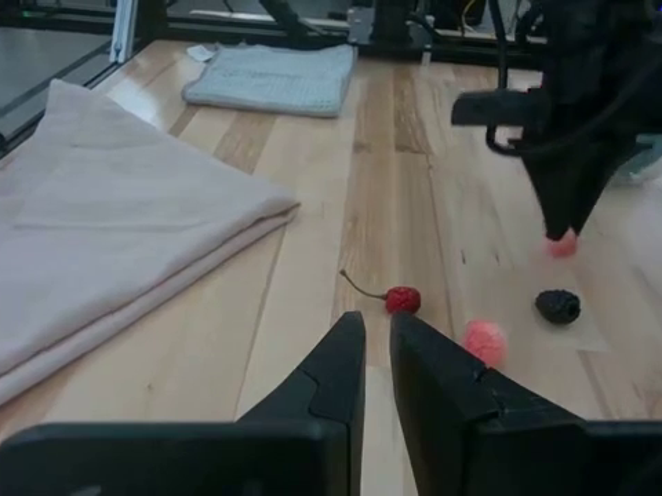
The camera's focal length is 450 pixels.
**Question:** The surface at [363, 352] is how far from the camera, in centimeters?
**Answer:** 8.5

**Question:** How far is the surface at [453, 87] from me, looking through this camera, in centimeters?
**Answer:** 58.7

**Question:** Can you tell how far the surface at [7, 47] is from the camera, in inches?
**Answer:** 24.4

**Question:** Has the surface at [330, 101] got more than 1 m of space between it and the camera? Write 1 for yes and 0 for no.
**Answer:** 0

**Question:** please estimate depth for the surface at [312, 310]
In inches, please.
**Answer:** 11.3

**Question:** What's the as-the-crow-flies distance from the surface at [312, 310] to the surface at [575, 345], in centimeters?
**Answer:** 16.6

